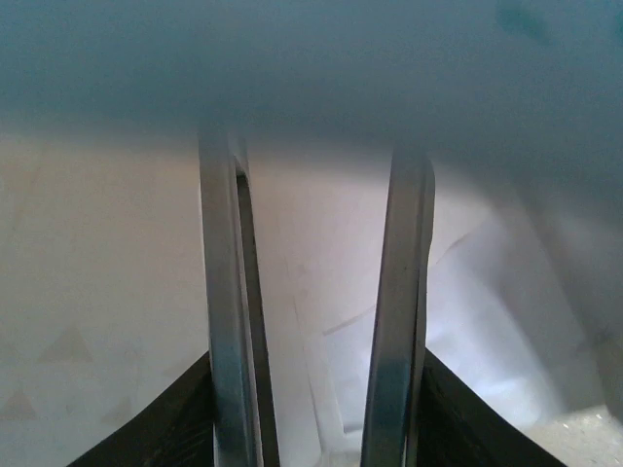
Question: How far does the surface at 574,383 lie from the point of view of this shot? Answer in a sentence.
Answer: The depth of the surface at 574,383 is 0.161 m.

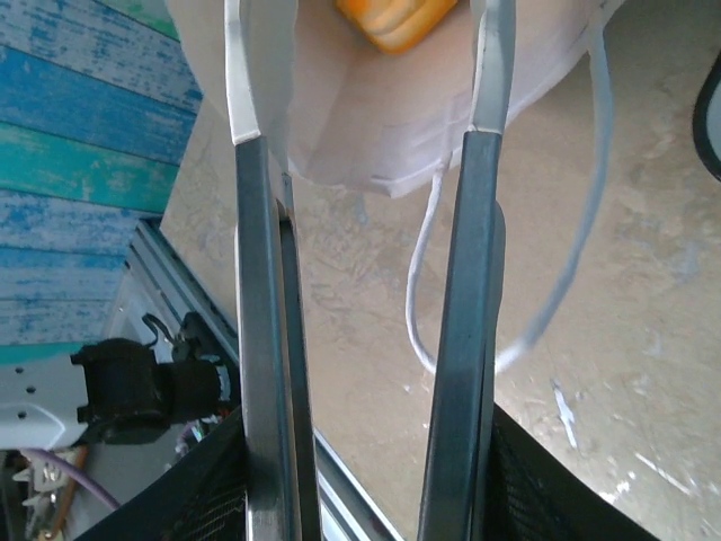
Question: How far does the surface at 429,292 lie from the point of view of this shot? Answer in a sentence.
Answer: The depth of the surface at 429,292 is 0.318 m.

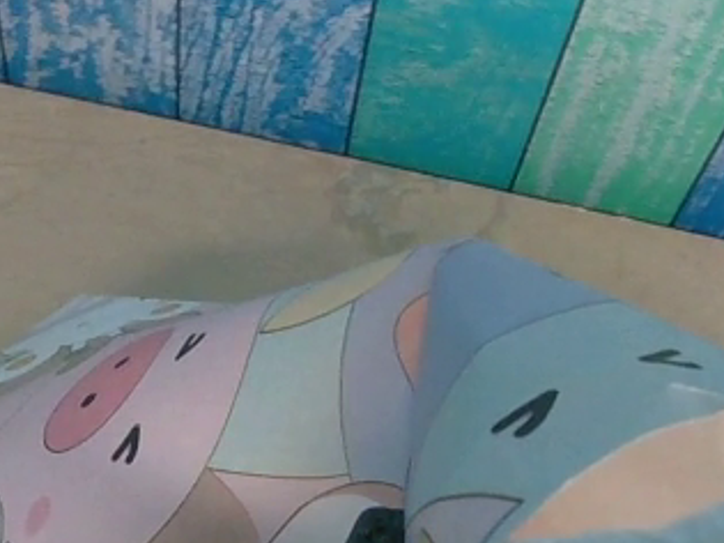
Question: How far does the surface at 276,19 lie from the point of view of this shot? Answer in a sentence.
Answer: The depth of the surface at 276,19 is 0.445 m.

